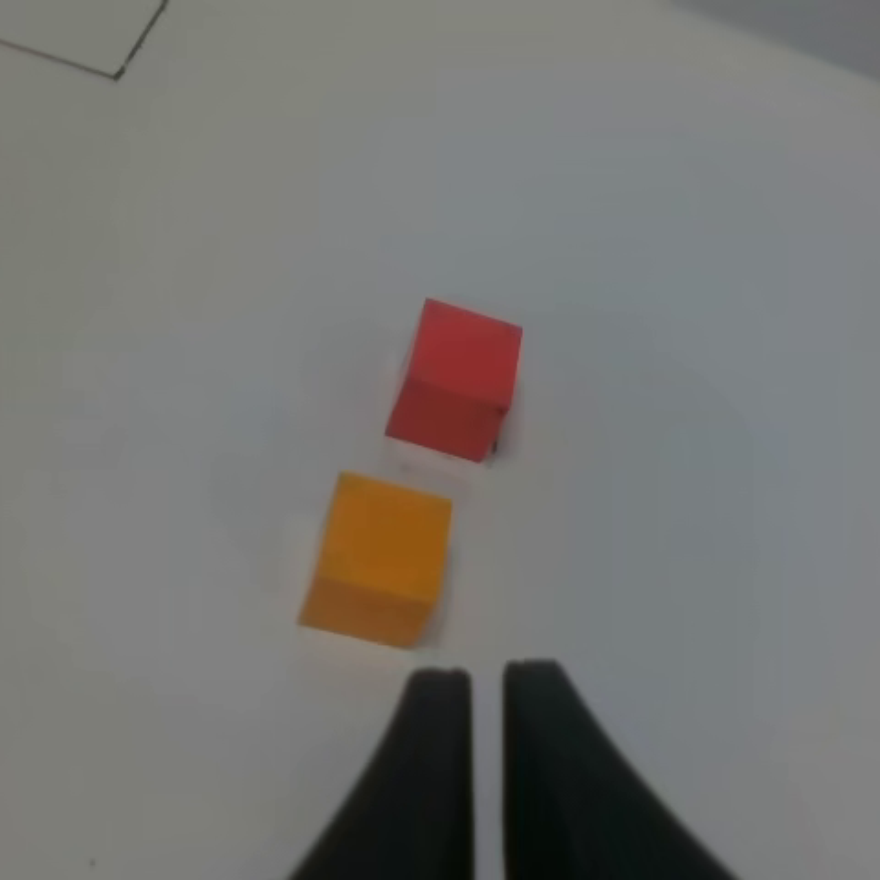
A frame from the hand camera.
The sideways correction needed to align the end effector with the small orange matte cube near column 385, row 541 is 1.3 centimeters to the left.
Counting only the direction the gripper points, the red block is ahead of the jaw tips by 27.9 centimeters.
The remaining forward travel before the fingers are even with the small orange matte cube near column 385, row 541 is 21.7 centimeters.
